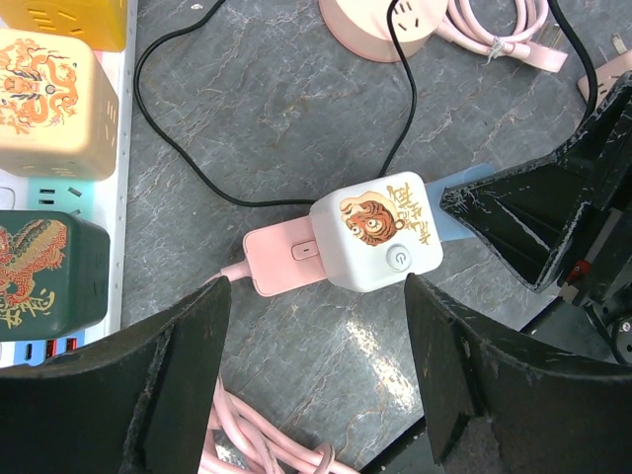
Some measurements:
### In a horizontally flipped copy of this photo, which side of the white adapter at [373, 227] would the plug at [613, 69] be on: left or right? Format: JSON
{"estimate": "left"}

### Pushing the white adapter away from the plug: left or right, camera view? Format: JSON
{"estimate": "left"}

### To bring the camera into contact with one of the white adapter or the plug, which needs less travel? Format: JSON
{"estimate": "the white adapter"}

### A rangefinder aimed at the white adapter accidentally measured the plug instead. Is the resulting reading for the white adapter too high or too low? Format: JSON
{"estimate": "too high"}

